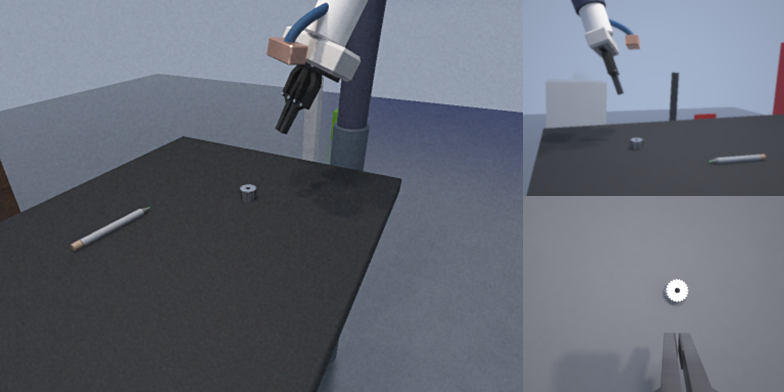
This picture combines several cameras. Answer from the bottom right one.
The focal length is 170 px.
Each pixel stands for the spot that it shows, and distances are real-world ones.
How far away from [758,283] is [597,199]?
26.1cm

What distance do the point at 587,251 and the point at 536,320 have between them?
0.345 ft

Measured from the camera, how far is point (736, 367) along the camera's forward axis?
0.24 metres

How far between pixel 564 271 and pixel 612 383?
0.15 meters

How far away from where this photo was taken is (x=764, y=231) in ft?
0.87

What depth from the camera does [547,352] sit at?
0.21 m

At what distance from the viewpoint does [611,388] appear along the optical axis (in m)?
0.21

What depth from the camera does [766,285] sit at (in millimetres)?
259

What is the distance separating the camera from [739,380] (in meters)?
0.24

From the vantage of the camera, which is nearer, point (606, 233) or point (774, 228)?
point (606, 233)

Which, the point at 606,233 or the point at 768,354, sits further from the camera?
the point at 768,354

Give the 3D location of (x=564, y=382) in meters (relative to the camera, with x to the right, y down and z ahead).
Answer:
(-0.107, 0.107, 0.206)

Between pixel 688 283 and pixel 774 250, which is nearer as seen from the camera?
pixel 688 283

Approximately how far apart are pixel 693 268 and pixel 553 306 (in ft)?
0.63

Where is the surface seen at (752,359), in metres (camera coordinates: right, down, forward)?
(0.143, 0.094, 0.245)

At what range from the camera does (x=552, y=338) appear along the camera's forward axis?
0.682 feet

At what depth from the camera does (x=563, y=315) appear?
212mm

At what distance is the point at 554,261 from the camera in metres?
0.22

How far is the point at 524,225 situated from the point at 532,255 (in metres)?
0.04

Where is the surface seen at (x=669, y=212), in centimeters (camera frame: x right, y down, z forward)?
(2.3, -11.6, 24.5)

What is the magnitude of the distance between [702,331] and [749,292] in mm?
94
